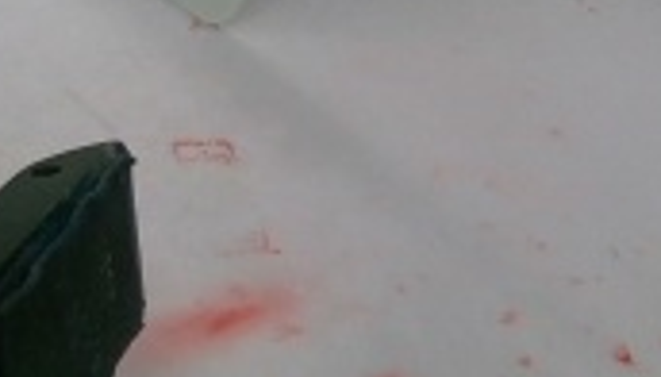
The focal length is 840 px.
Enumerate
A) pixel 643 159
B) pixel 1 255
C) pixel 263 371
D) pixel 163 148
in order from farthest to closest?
1. pixel 643 159
2. pixel 163 148
3. pixel 263 371
4. pixel 1 255

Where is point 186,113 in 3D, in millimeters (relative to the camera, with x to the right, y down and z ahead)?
(-33, -18, 196)

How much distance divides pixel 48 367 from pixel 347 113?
14.5 centimetres

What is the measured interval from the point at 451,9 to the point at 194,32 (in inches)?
3.40

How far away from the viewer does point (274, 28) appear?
22.7 cm

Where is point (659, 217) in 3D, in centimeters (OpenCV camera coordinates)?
(8.9, 0.8, 22.0)

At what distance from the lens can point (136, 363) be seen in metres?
0.15

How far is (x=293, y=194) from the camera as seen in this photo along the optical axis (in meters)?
0.19

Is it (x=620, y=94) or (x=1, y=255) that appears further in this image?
(x=620, y=94)

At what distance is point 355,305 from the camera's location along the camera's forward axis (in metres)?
0.17

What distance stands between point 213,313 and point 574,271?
3.47 inches

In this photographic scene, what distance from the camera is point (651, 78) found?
0.27 metres

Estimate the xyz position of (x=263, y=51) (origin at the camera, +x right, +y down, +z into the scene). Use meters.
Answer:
(-0.017, -0.036, 0.219)

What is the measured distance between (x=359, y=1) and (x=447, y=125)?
0.05m

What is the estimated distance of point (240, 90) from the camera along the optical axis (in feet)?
0.68

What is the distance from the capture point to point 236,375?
0.15 m

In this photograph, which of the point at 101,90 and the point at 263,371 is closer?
the point at 263,371

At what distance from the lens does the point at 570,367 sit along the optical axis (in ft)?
0.58

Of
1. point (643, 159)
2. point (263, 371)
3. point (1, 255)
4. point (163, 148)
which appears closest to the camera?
point (1, 255)

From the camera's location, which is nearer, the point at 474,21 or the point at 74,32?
the point at 74,32

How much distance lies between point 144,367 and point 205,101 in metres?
0.07

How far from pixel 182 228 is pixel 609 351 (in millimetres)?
97

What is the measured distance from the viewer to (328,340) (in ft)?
0.54
